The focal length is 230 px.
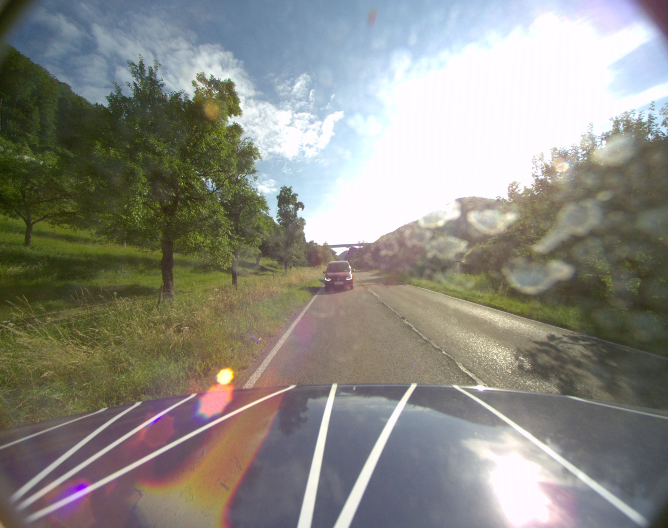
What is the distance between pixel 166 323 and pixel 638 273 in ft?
42.7

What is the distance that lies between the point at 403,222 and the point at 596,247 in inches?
953

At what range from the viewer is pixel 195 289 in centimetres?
1257

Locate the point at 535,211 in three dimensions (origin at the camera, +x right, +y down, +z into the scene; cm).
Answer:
(682, -187, 798)

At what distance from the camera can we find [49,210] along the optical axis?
13.4m

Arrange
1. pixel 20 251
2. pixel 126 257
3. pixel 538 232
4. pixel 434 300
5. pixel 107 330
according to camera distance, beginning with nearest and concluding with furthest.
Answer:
pixel 107 330 → pixel 538 232 → pixel 434 300 → pixel 20 251 → pixel 126 257

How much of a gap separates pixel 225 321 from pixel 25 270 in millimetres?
9344

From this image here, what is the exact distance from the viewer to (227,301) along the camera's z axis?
26.4ft

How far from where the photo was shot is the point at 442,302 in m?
9.23

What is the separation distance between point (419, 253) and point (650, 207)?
83.8 feet

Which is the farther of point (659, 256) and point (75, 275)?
point (75, 275)

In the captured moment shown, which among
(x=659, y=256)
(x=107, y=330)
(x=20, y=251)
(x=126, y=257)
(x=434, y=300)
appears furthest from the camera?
(x=126, y=257)

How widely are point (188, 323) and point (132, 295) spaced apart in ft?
18.7

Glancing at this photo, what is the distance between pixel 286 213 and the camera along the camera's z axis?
1037 inches

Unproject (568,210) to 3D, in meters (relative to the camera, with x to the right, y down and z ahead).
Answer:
(6.37, -1.53, 6.41)

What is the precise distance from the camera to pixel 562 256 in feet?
21.4

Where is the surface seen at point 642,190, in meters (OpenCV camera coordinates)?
(7.04, -1.73, 5.38)

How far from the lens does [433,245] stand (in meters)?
25.3

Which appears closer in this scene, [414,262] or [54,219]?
[54,219]

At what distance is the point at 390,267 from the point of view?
114 feet

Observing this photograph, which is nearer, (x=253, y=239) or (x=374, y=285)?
(x=253, y=239)

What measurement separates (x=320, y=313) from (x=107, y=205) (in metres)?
6.18

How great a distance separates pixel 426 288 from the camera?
530 inches
